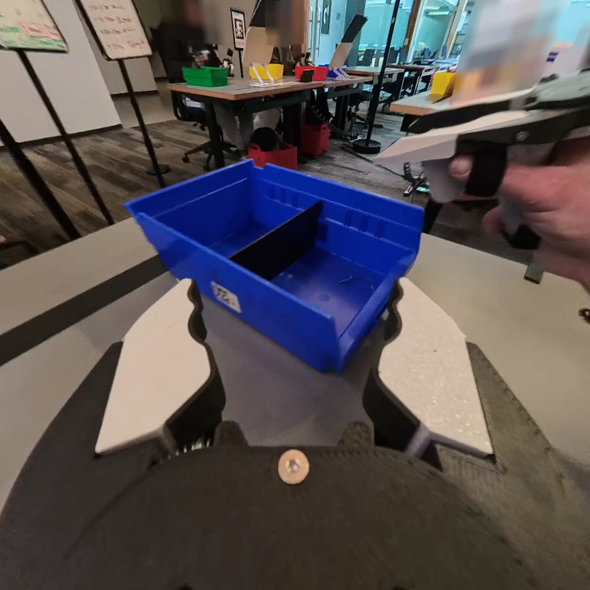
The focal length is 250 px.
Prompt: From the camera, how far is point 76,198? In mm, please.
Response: 2123 mm.

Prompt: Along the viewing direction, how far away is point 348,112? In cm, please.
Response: 374.4 cm.

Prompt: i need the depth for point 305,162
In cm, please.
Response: 290.7 cm.

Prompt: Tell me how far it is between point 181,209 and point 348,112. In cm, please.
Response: 441.6 cm.

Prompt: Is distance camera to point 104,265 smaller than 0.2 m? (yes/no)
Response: No.

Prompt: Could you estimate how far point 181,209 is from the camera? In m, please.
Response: 0.337 m.

